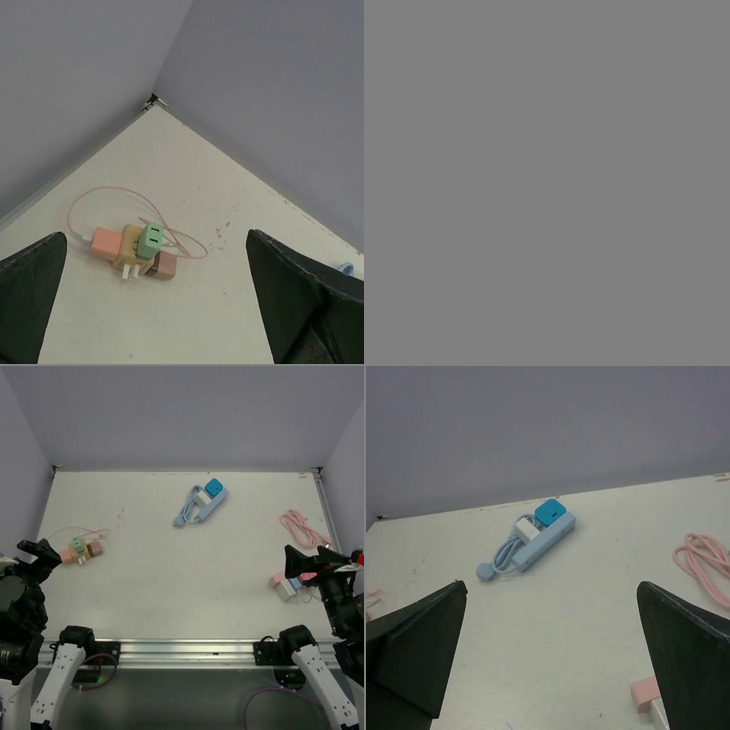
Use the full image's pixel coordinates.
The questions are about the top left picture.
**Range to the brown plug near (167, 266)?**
19.8 inches.

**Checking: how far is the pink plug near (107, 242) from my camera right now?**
18.2 inches.

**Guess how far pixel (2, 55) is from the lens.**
11.6 inches.

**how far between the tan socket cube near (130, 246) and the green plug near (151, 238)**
1.9 inches.

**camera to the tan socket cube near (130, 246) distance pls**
18.4 inches.

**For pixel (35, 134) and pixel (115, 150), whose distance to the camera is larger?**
Pixel (115, 150).

